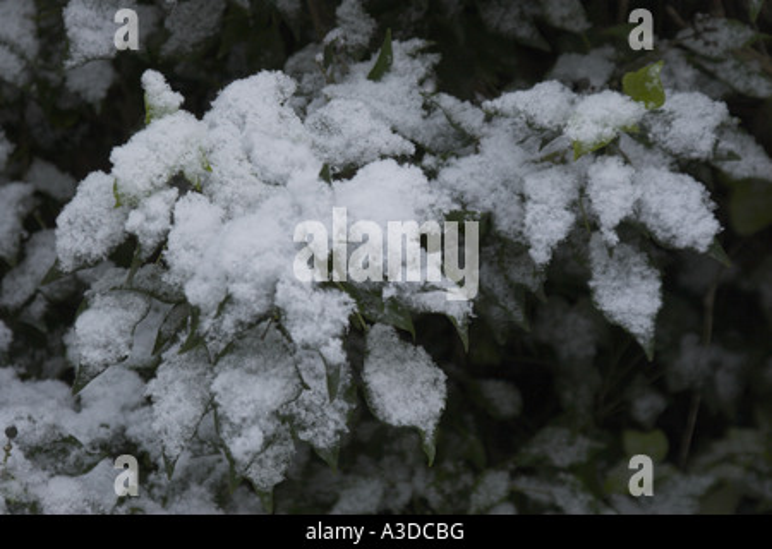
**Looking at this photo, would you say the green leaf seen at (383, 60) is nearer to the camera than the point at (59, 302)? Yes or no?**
yes

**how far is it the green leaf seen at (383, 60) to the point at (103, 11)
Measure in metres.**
Approximately 0.156 metres.

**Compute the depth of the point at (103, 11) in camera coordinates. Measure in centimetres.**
68.5 centimetres, roughly.

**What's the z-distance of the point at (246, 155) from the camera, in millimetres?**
Roughly 593 millimetres from the viewpoint.

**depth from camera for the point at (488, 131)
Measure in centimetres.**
It's 66.1 centimetres away.

